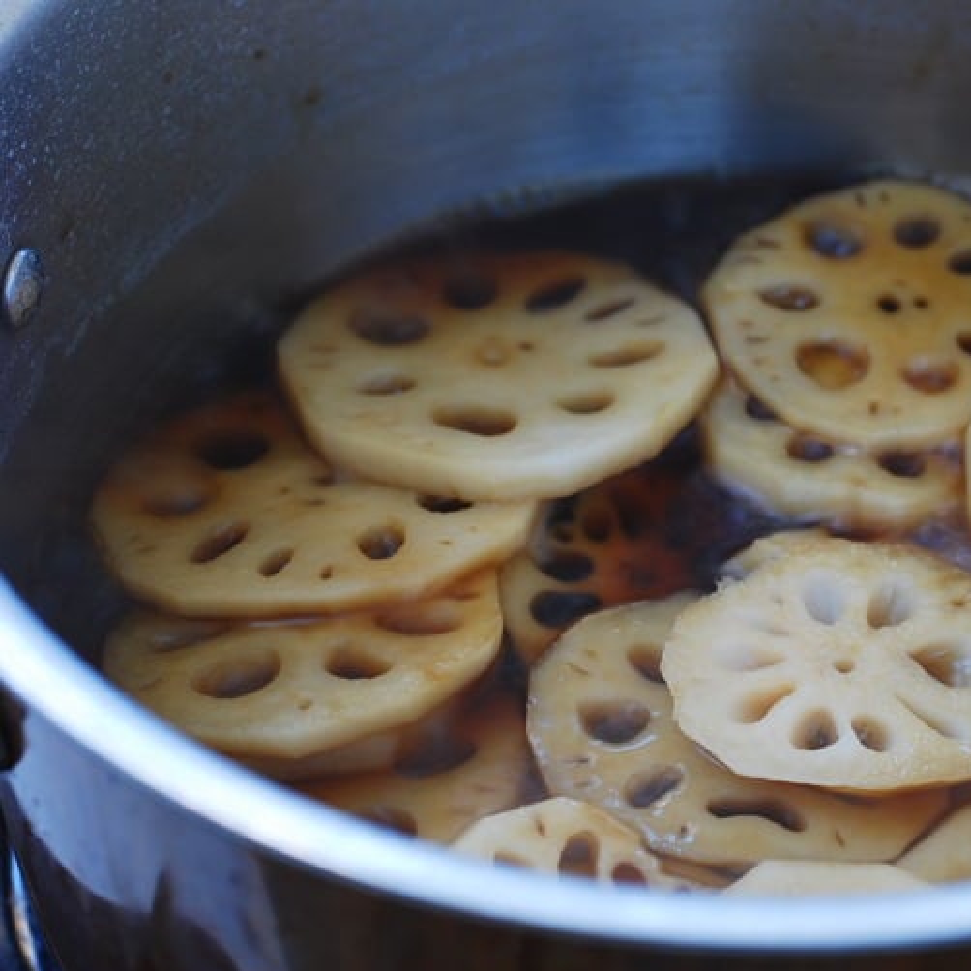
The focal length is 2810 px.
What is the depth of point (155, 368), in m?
0.461
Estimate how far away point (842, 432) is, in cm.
44.6
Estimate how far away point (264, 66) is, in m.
0.460
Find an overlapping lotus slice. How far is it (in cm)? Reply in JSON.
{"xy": [279, 521], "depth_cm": 42.8}
